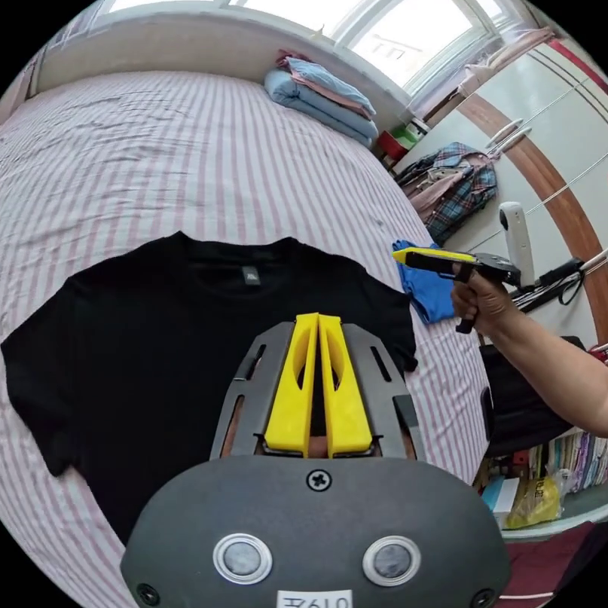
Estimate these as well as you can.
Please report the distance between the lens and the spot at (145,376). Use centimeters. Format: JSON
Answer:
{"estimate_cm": 18.8}
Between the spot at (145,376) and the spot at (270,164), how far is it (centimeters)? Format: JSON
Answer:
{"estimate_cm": 50.9}
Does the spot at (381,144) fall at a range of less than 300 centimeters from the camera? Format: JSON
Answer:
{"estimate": true}
